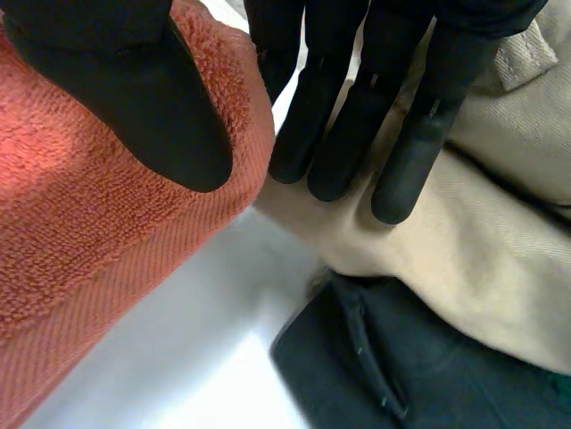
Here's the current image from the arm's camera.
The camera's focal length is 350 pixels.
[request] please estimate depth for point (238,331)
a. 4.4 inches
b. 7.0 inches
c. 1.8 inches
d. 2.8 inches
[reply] b
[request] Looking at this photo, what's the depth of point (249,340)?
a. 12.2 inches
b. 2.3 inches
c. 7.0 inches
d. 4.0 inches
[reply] c
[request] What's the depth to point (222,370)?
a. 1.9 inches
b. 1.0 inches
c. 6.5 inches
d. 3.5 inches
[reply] c
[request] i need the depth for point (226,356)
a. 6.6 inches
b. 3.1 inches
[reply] a
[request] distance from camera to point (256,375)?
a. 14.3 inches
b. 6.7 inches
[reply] b
